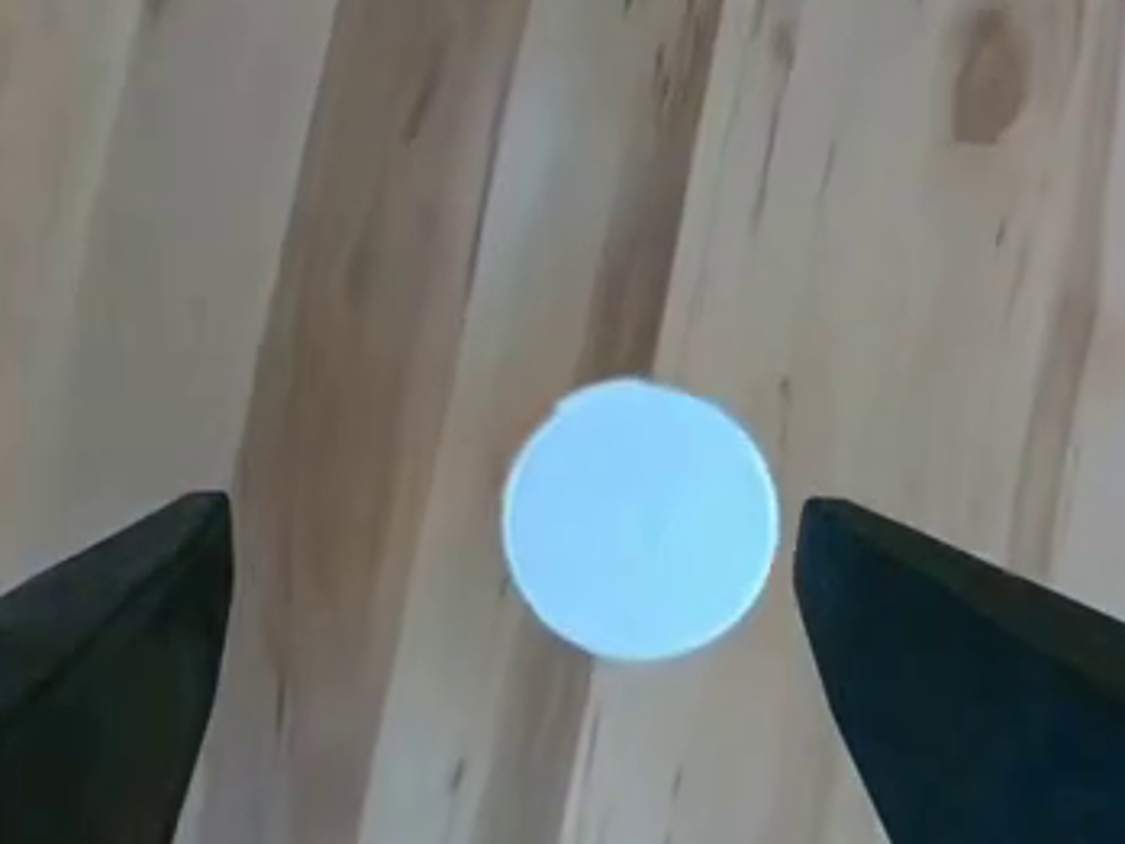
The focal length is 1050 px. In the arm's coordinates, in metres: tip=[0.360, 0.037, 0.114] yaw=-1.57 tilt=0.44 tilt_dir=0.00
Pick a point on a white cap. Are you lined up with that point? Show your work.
White cap: at (639, 523)
Where the gripper would land: (507, 518)
Gap right in the image ~ 0.022 m
Gap up in the image ~ -0.001 m
Image right, in the arm's axes = (cos(yaw), sin(yaw)) = (cos(-1.57), sin(-1.57)) = (0.001, -1.000)
Image up, in the arm's axes = (-sin(yaw), cos(yaw)) = (1.000, 0.001)
Move = gap right * image right + gap up * image up = 0.022 * (0.001, -1.000) + (-0.001) * (1.000, 0.001) = (-0.001, -0.022) m
Goal = tip + move = (0.360, 0.037) + (-0.001, -0.022) = (0.359, 0.015) m
Length of the move = sqrt((-0.001)**2 + (-0.022)**2) = 0.022 m
Lined up (within 0.02 m)? 0.022 >= 0.02, so no
